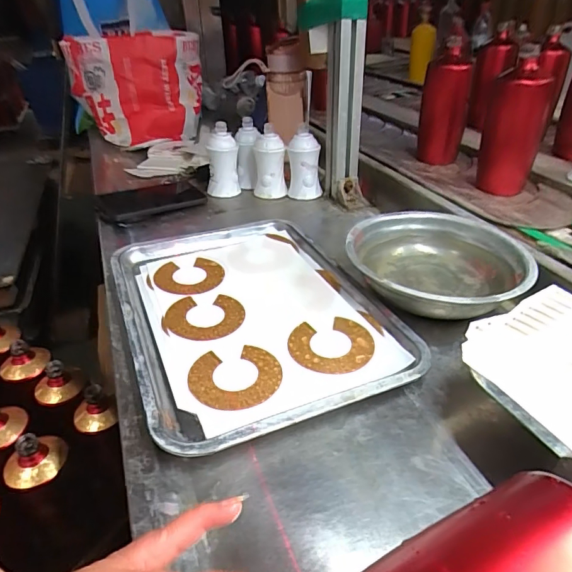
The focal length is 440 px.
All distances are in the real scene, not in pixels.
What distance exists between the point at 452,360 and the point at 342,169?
15.95 inches

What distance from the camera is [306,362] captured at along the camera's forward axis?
0.418m

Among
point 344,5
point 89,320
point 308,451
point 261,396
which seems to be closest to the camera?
point 308,451

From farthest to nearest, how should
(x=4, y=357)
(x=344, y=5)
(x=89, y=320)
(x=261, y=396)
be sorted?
(x=89, y=320) → (x=4, y=357) → (x=344, y=5) → (x=261, y=396)

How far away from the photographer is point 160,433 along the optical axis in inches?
13.01

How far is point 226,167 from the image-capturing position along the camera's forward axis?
76.7 cm

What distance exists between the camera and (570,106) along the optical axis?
843 mm

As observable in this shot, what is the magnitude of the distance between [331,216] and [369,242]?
158mm

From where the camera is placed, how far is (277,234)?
63.0cm

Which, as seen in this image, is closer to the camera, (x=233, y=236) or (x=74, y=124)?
(x=233, y=236)

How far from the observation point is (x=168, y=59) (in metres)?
1.017

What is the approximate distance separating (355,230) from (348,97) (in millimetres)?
239

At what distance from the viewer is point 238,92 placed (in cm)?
122.8

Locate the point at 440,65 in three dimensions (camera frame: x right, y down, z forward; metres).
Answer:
(0.266, -0.380, 0.761)

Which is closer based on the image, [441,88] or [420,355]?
[420,355]

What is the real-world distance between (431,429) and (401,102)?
51.57 inches

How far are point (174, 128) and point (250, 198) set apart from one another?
404mm

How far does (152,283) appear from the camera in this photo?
537 mm

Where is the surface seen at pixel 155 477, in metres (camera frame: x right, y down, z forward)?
(-0.093, 0.137, 0.317)

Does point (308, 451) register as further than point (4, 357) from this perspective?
No

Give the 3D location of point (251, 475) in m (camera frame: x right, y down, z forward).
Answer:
(-0.025, 0.138, 0.323)

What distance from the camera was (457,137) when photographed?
32.46 inches

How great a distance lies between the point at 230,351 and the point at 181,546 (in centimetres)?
21.8
